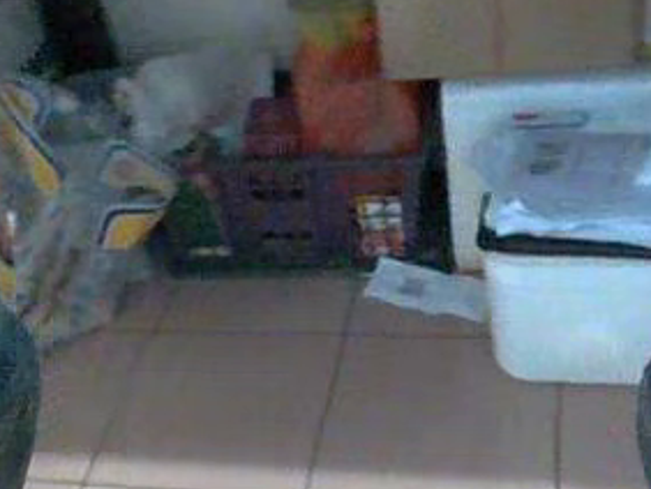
How far off is pixel [356, 121] from whoever took this picture (metres)? Roughly is fine.
The camera sees pixel [356, 121] at a depth of 1.2 m.
I'd like the distance from the camera to pixel [148, 169]. Give it in metres. Roughly is fine.
Pixel [148, 169] sits 1.2 m from the camera.
Between pixel [444, 241] and pixel [356, 121], how far is it (metres)? Roughly is fine.
As the crow flies, pixel [356, 121] to pixel [444, 241] is 0.2 m.
